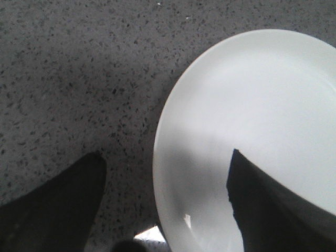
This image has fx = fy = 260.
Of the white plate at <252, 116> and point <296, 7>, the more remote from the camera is point <296, 7>.
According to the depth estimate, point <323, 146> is 20 cm from the camera.
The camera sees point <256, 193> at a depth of 9 cm.
